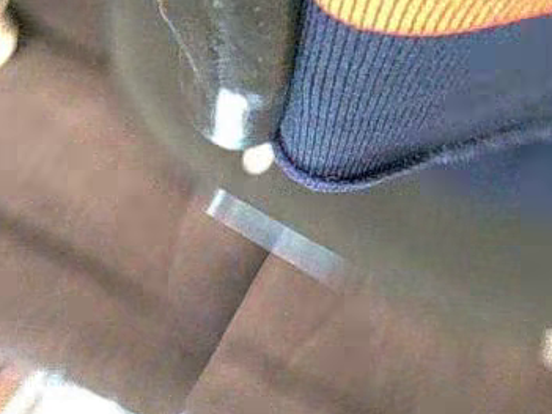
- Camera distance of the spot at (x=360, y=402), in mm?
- 915mm.
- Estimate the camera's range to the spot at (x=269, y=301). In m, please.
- Maybe 0.945m.
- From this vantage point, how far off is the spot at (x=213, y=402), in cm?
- I'd estimate 94.0cm.
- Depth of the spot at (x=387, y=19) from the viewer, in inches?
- About 2.3in from the camera.
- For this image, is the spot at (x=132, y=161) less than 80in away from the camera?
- Yes
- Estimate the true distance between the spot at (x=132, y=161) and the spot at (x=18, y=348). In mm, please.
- Just about 324mm.
